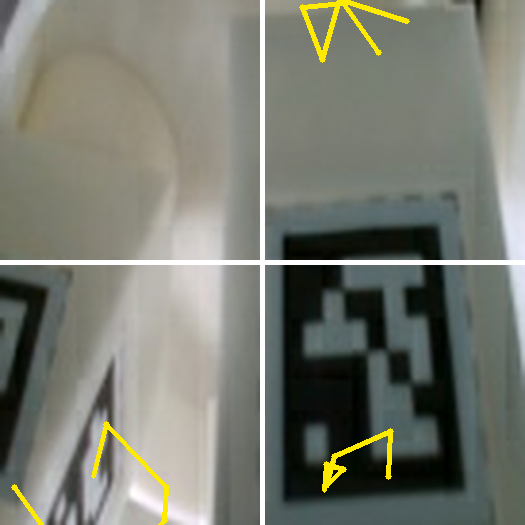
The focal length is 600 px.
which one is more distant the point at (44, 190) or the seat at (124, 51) The seat at (124, 51)
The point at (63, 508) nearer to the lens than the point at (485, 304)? Nope
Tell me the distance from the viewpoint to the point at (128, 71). 12.9 cm
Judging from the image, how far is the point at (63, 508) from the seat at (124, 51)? 5.6 cm
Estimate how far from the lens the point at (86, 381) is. 9.6 cm
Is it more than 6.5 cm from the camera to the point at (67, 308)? Yep
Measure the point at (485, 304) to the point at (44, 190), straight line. 7.4 cm
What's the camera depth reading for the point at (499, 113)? 11.1 cm
